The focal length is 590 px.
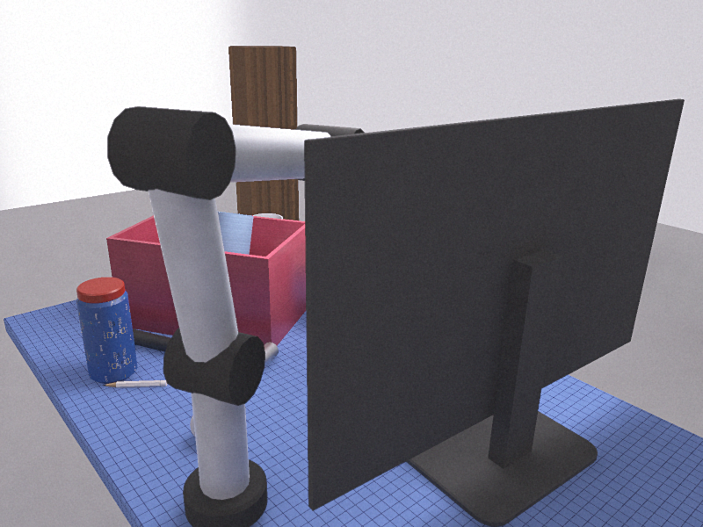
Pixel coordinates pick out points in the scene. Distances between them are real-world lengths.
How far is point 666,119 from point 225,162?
0.579 meters

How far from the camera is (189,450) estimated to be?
761 millimetres

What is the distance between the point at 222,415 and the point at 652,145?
2.033 ft

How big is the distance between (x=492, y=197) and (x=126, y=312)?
0.576m

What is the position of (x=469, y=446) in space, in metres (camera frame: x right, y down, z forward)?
(0.154, 0.238, 0.763)

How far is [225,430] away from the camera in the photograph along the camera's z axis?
0.605 m

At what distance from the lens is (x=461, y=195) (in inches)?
22.05

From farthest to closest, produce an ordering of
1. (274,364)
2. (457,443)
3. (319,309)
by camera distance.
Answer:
(274,364)
(457,443)
(319,309)

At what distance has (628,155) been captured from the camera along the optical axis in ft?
2.375

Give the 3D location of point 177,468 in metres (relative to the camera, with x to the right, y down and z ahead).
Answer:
(-0.217, 0.255, 0.729)

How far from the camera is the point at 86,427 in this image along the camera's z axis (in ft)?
2.626

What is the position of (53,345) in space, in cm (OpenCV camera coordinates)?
(-50.8, 14.0, 100.0)

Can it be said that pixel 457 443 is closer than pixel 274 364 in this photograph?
Yes

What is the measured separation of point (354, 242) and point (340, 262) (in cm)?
2.0

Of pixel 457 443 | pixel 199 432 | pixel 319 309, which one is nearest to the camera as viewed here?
pixel 319 309

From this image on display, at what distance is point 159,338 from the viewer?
0.980 m

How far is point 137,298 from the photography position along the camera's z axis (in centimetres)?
103.3

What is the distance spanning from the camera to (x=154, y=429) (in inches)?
31.41

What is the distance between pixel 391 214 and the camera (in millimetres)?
512

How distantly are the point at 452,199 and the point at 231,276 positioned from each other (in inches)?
19.95

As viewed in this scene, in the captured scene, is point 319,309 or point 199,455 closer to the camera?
point 319,309

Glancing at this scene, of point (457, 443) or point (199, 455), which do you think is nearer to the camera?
point (199, 455)

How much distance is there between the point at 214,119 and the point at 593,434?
0.656 m
